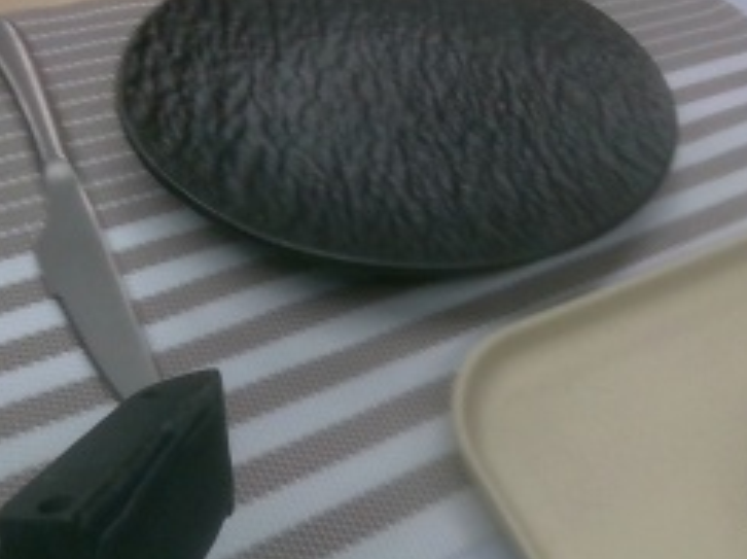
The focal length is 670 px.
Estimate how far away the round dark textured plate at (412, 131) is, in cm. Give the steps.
Real span ~ 19.6 cm
Edge pixels: (128, 131), (674, 131)
Apparent span = 674 - 128 = 546 px
Distance from the camera = focal length * real span / apparent span = 670 * 19.6 / 546 = 24.1 cm
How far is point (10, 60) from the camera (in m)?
0.266
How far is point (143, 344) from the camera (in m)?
0.196
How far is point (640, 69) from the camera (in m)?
0.278
